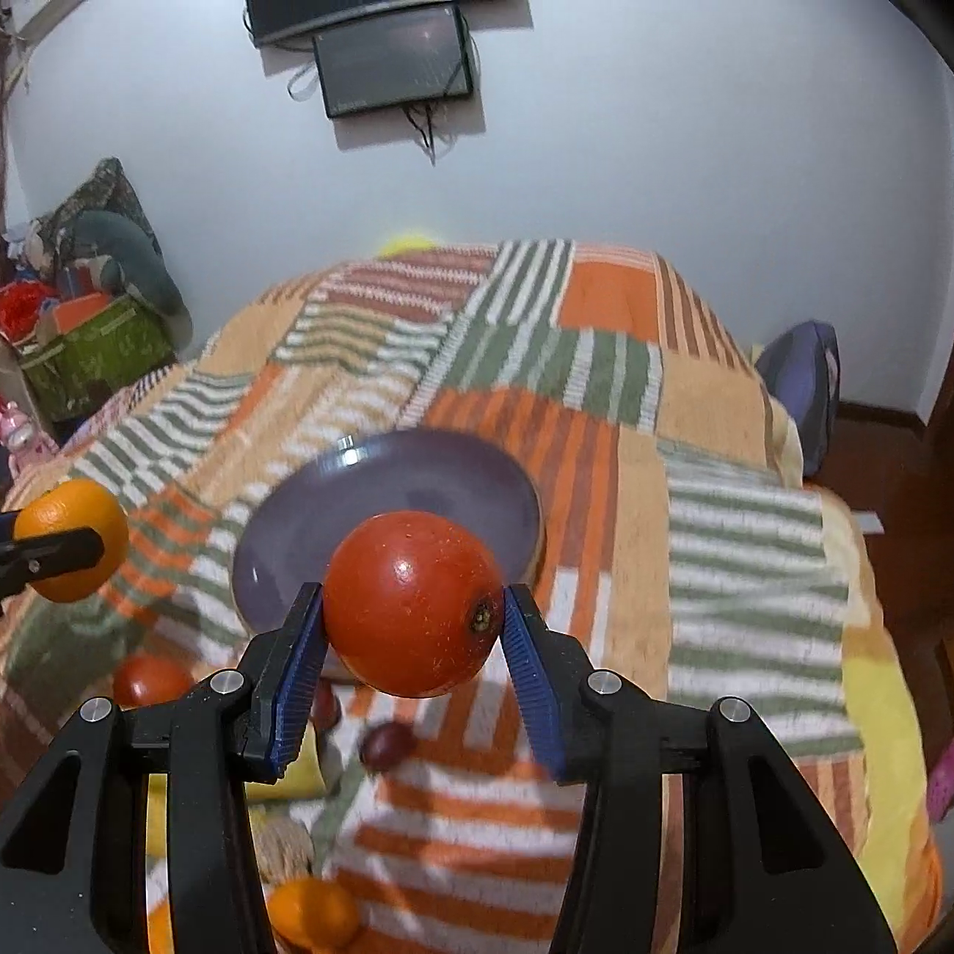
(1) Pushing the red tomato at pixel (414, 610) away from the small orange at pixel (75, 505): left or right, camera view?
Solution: Right
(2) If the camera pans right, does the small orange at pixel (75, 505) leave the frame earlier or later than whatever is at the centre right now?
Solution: Earlier
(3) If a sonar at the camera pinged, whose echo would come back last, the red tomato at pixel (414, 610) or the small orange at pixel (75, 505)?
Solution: The small orange
